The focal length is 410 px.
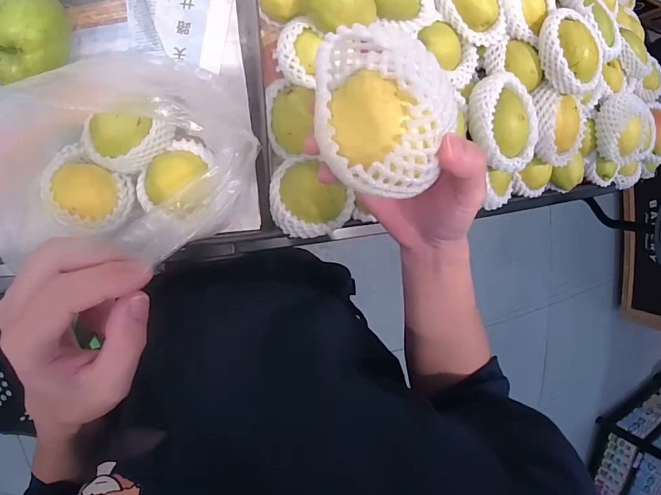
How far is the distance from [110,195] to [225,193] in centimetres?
12.6

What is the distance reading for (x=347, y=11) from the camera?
0.31 metres

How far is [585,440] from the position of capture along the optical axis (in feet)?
6.33

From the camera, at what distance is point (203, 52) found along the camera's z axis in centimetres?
36.8

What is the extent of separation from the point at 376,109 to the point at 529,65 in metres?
0.30

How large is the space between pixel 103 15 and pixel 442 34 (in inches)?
14.24

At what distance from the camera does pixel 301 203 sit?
15.55 inches

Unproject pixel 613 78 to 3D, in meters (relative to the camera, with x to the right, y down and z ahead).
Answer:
(0.403, -0.210, 0.435)

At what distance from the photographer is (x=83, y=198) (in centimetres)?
32.6

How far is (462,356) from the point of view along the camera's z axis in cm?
35.7

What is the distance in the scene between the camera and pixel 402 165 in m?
0.21

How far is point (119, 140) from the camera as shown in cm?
33.7

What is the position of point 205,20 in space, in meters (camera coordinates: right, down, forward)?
(-0.119, -0.226, 0.353)

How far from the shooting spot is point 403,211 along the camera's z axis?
0.29 metres

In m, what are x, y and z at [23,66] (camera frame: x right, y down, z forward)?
(-0.269, -0.157, 0.264)

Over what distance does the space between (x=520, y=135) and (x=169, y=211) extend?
36.1cm

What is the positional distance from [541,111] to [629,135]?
0.17 m
